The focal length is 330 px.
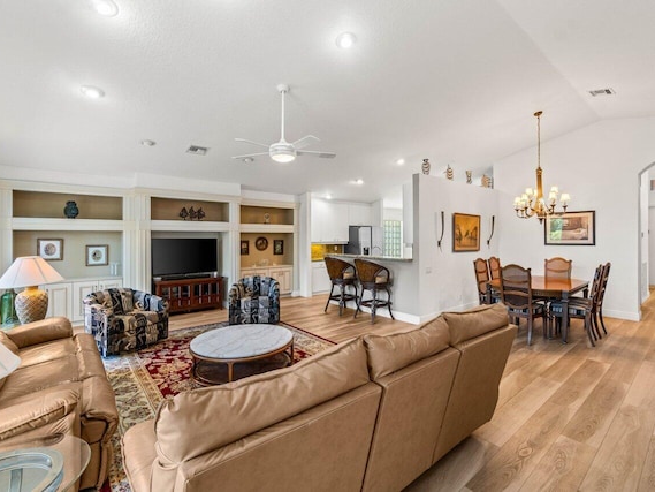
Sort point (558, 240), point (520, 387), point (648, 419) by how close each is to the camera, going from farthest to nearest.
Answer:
point (558, 240) > point (520, 387) > point (648, 419)

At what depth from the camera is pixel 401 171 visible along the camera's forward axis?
6958 millimetres

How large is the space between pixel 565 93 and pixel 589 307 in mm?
2943

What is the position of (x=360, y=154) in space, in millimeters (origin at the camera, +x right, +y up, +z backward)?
(610, 1640, -5898)

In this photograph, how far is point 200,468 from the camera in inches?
37.7

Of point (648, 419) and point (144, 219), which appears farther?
point (144, 219)

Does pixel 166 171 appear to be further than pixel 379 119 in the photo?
Yes

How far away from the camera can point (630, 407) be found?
2.62m

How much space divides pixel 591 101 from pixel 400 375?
5642 mm

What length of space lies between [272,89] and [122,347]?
3.53m

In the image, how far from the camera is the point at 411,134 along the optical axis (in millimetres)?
5179

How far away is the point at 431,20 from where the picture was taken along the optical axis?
9.53ft

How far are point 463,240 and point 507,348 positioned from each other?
4233 millimetres

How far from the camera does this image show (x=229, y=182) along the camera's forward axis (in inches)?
264

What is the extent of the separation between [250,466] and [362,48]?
11.2 feet

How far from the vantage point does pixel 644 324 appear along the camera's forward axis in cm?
506

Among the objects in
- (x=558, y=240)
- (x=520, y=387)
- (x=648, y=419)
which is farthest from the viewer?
(x=558, y=240)

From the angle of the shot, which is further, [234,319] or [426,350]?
[234,319]

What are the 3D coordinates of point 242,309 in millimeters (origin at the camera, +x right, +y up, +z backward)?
(-1326, -991, -5185)

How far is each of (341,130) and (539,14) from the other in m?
2.63

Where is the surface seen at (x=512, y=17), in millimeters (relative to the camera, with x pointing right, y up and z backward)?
(1724, 2116, -2994)

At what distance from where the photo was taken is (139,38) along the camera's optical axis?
286cm

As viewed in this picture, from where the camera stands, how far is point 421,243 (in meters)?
5.24
